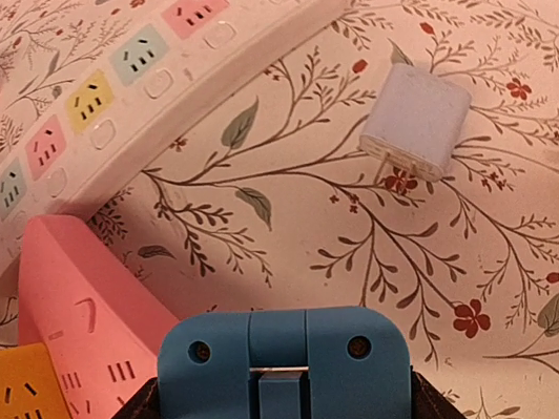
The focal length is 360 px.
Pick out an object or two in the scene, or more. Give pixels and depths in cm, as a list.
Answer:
- blue plug (285, 400): 7.9 cm
- pink socket (79, 311): 13.7 cm

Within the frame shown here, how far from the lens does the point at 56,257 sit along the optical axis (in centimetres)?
14.4

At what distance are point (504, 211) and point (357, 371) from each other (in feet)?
0.404

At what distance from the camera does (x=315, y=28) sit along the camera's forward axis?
7.38 inches

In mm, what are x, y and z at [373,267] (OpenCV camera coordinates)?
(44, 27, 162)

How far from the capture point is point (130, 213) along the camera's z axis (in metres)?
0.199

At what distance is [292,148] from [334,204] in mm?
37

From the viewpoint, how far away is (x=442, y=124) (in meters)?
0.141

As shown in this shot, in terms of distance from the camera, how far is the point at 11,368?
0.127 metres

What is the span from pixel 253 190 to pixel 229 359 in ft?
0.364

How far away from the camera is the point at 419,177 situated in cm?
16.5

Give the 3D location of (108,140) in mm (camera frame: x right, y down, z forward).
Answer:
(-93, -38, 177)

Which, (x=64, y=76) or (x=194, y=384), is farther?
(x=64, y=76)

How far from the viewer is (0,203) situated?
0.193 metres

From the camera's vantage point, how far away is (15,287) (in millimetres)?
194

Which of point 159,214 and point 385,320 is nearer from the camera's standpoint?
point 385,320

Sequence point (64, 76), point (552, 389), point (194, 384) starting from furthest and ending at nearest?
point (64, 76), point (552, 389), point (194, 384)

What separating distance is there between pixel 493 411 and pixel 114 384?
17.7cm
